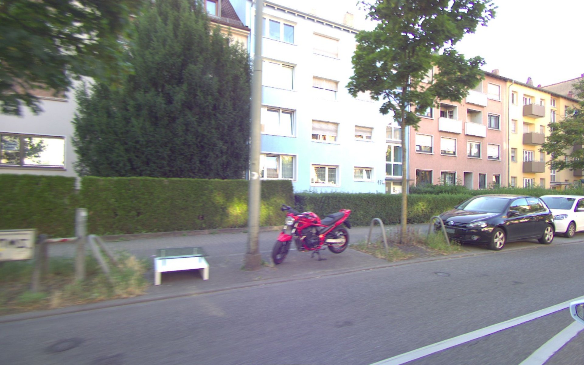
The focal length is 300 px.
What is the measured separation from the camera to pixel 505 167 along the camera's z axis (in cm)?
2952

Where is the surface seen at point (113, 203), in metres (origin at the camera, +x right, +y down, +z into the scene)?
(-5.13, 0.51, 8.51)

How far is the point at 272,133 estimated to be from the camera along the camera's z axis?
18.1 metres

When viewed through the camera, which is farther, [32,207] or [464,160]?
[464,160]

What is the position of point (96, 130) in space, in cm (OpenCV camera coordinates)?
(-659, -172, 1000)

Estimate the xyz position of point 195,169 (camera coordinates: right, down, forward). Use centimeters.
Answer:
(-363, -54, 1097)

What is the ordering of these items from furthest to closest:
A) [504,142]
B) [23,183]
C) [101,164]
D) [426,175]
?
[504,142] > [426,175] > [101,164] > [23,183]

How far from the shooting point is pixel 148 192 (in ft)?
29.4

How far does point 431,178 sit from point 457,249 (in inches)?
734

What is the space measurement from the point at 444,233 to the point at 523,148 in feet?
100

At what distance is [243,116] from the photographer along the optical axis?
11.8m

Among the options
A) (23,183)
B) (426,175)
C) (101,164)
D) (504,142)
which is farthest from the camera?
(504,142)

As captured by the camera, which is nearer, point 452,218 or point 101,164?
point 452,218

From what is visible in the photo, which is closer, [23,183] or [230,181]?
[23,183]

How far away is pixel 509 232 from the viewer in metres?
8.47

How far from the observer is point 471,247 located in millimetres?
8081

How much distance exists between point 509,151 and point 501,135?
2.13 metres

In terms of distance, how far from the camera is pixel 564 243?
9.07 meters

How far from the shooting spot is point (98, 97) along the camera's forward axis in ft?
34.8

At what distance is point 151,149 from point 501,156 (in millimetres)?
31777

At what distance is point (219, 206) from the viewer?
984cm

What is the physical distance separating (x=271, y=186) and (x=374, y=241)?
4287mm

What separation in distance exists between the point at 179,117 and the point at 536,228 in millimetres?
11937
